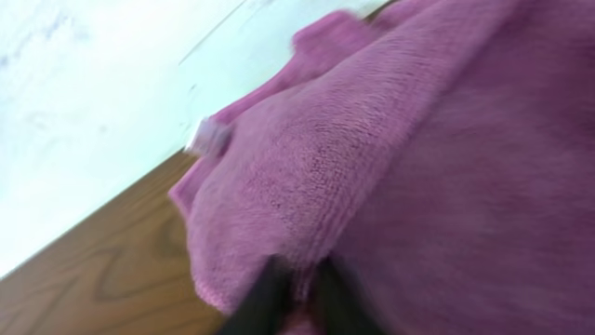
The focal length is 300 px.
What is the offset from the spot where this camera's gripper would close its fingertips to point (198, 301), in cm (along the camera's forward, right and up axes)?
(13.0, -7.2, -6.7)

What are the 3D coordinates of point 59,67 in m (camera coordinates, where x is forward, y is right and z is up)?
(0.235, -0.185, 0.078)

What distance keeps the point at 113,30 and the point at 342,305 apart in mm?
252

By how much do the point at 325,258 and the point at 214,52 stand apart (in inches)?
8.93

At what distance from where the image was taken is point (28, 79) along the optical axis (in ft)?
0.772

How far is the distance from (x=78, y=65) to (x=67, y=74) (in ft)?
0.046

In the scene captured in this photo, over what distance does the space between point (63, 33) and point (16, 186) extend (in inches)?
8.31

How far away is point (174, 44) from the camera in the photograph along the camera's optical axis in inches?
9.60

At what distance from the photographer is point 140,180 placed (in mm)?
319

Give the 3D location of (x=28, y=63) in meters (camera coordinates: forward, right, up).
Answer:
(0.225, -0.201, 0.077)

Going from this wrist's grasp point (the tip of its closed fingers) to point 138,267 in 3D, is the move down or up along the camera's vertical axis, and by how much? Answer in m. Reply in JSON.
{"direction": "down", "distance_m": 0.058}

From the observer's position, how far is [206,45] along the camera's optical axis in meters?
0.252

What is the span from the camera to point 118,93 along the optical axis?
0.879 ft

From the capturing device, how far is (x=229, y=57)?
0.267 meters

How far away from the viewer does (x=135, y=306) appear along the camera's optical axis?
260mm

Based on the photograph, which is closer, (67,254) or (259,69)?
(259,69)

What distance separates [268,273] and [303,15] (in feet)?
0.761

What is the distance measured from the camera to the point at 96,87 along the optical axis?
0.257 metres

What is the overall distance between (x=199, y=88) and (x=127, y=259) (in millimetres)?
176

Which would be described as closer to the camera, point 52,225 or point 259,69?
point 259,69

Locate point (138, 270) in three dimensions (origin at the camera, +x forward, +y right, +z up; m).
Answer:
(0.272, -0.142, -0.095)

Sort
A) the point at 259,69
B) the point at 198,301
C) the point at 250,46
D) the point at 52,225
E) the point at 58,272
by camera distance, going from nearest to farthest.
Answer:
the point at 198,301 → the point at 250,46 → the point at 259,69 → the point at 58,272 → the point at 52,225

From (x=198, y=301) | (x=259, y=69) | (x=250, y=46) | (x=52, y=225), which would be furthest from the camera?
(x=52, y=225)

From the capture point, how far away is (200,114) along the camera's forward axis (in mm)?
312

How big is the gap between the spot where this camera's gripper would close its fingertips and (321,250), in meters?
0.012

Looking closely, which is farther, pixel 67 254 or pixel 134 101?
pixel 67 254
